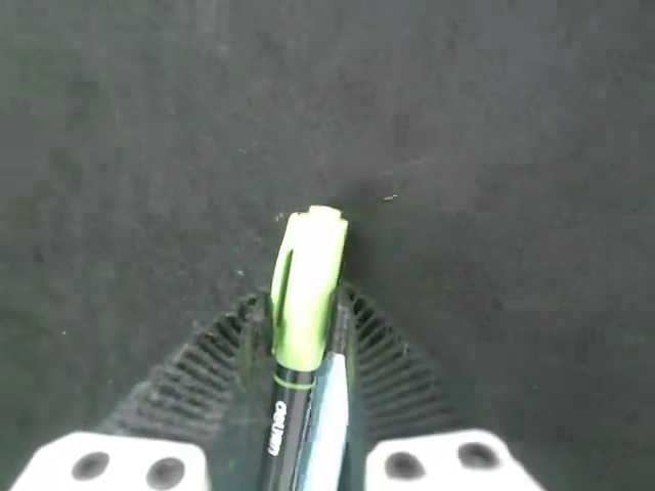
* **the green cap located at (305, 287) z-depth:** 122 mm
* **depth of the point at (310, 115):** 127 mm
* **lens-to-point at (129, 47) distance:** 125 mm
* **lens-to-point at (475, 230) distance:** 133 mm
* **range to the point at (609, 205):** 131 mm
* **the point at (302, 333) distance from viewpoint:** 124 mm
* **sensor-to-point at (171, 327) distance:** 139 mm
